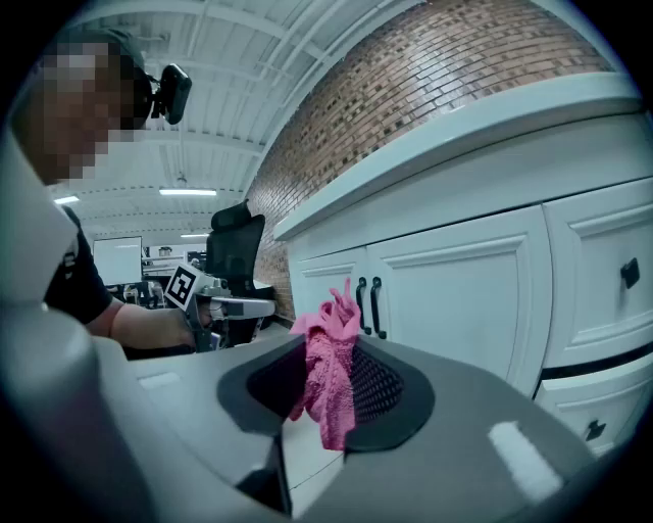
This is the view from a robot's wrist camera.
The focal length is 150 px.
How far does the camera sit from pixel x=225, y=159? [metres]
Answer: About 2.36 m from the camera.
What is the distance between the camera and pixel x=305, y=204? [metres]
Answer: It's roughly 0.39 m from the lens.
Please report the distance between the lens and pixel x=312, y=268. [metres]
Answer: Roughly 0.45 m from the viewpoint.
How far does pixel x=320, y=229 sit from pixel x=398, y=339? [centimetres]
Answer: I'd say 32 cm.
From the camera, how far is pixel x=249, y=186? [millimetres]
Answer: It's about 2864 mm away.
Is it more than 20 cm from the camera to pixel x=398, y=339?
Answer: yes
